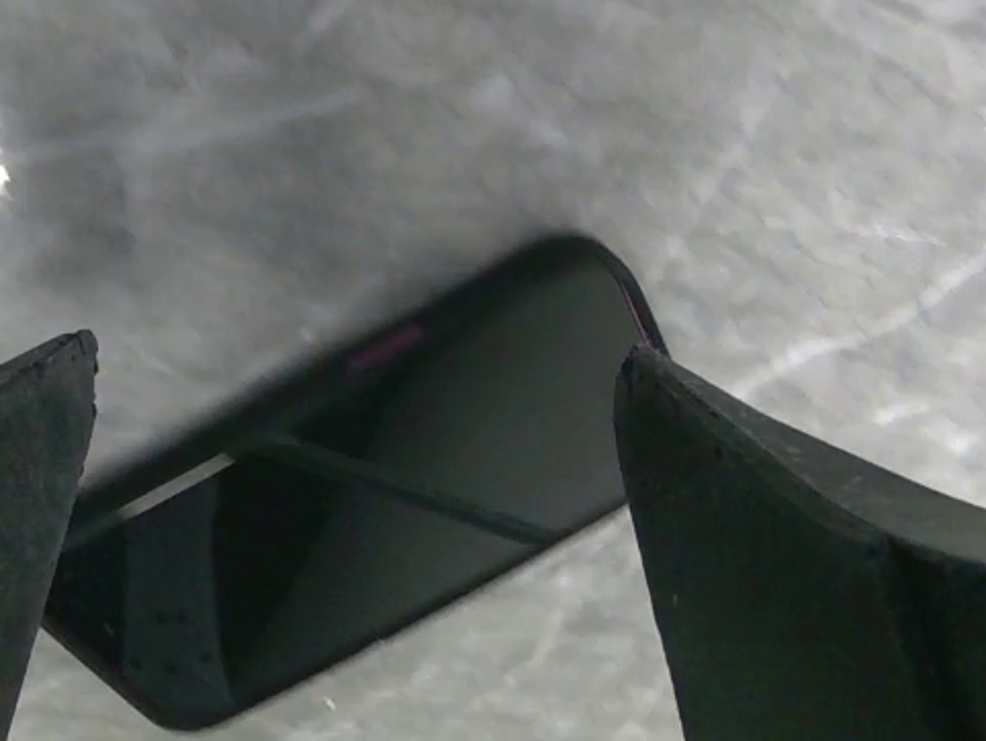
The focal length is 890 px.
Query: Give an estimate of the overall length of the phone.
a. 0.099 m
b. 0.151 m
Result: b
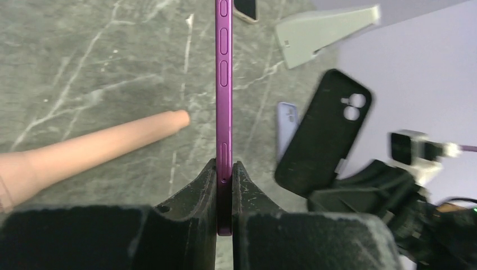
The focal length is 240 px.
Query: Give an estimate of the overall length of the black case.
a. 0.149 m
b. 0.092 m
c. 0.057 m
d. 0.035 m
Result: a
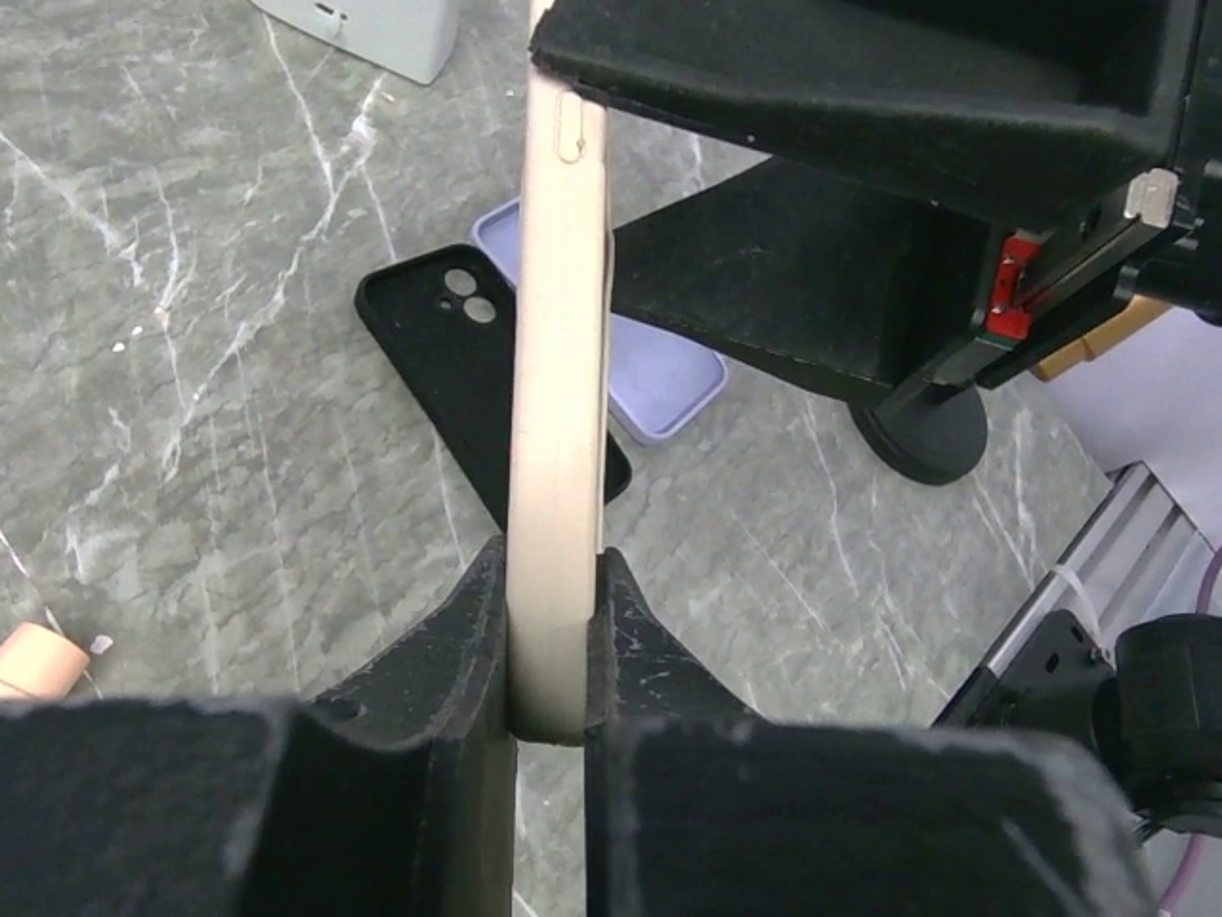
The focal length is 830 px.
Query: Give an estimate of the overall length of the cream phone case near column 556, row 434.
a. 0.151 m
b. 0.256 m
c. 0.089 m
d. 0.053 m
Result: c
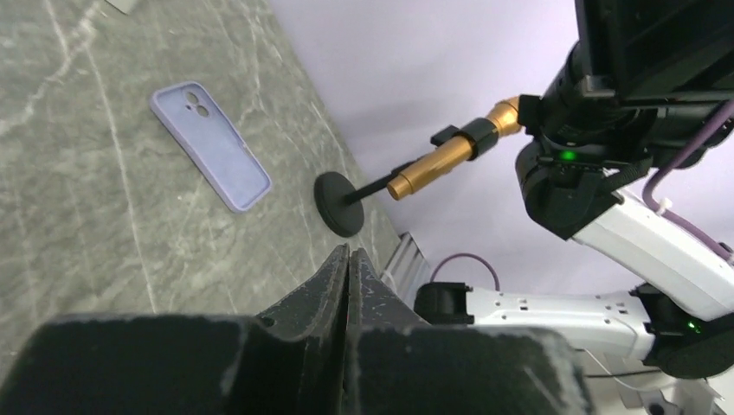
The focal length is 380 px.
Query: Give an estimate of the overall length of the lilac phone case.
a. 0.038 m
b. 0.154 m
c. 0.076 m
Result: b
